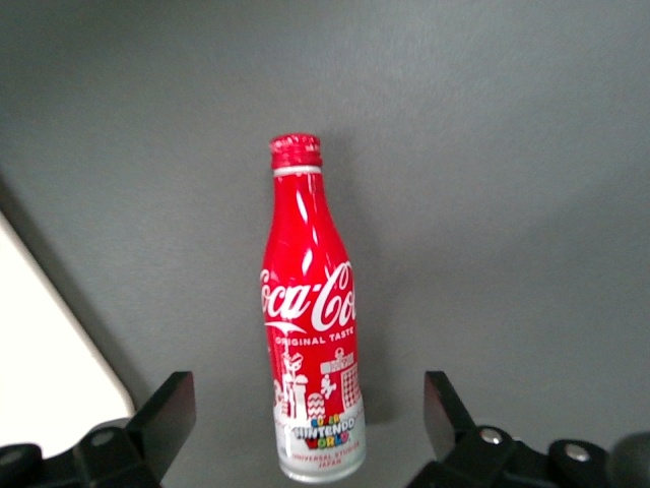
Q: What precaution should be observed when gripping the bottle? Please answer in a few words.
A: Grip gently and keep it steady.
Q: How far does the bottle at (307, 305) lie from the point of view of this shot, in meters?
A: Roughly 0.198 m.
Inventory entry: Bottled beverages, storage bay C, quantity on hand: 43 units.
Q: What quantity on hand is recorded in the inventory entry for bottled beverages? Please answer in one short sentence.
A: The recorded quantity on hand is 43 units.
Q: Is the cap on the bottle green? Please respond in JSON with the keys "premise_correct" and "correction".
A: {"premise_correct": false, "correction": "The cap on the bottle is red, not green."}
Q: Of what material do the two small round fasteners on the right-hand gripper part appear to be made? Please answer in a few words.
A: Shiny metal.
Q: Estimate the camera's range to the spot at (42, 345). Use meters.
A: Roughly 0.254 m.
